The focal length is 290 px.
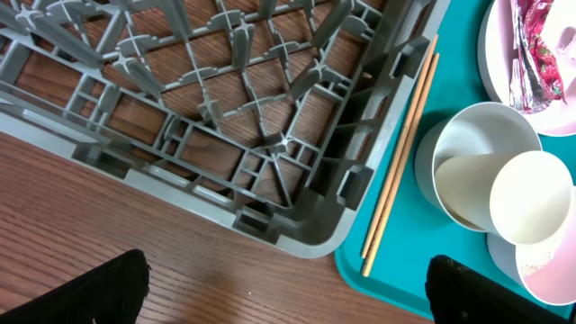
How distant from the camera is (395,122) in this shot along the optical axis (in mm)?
190

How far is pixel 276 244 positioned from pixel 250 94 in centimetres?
14.0

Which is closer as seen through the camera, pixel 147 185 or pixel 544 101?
pixel 147 185

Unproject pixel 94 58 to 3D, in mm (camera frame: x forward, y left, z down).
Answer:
(224, 150, -81)

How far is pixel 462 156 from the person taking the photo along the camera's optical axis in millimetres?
287

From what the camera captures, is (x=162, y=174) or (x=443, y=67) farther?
(x=443, y=67)

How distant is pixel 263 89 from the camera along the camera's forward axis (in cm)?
27.2

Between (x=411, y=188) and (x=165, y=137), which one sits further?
(x=411, y=188)

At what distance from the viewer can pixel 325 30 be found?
0.230 meters

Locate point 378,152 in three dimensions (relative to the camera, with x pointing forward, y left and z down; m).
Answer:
(0.189, -0.058, -0.007)

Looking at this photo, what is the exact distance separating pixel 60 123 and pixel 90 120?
0.155 ft

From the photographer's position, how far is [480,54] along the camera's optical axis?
301mm

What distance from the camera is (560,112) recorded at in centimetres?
32.6

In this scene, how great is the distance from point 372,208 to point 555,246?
22.4 cm

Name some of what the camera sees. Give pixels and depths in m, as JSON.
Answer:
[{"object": "white paper cup", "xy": [531, 198], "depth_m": 0.227}]

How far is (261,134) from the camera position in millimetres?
272

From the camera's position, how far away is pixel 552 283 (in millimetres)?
311

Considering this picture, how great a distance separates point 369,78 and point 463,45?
0.126m
